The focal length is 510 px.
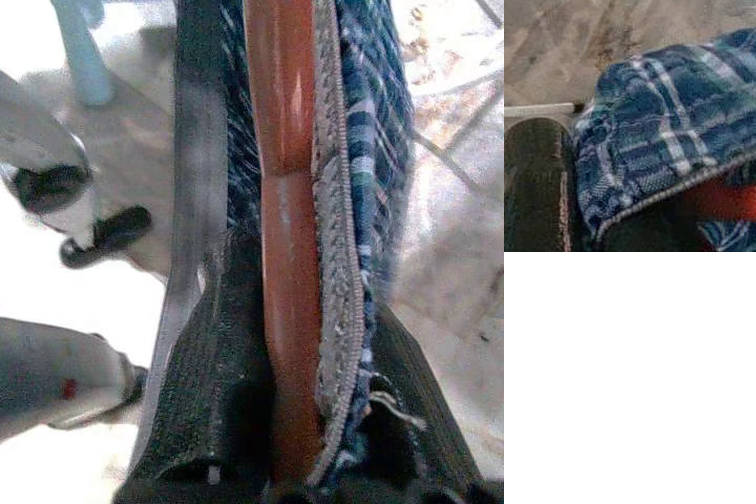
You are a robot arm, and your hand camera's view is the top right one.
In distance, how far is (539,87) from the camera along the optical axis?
46.71 inches

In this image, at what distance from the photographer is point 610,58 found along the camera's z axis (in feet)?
4.08

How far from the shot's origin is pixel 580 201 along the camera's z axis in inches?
2.79

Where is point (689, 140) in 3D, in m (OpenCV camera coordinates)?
(0.008, 0.002, 0.074)

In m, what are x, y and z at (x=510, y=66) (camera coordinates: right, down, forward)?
(-0.301, -0.150, 1.244)

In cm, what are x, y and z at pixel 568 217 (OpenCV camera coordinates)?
(-0.8, 1.2, 6.5)

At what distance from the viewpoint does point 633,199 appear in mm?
68

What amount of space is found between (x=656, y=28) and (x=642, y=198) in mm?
1277

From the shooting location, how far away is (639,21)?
134.1 cm

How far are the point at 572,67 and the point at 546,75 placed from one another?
0.218 feet

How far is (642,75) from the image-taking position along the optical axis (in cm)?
9.4

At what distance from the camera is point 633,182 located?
70 millimetres

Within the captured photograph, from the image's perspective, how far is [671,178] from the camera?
7.0 cm

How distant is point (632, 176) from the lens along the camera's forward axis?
71 mm
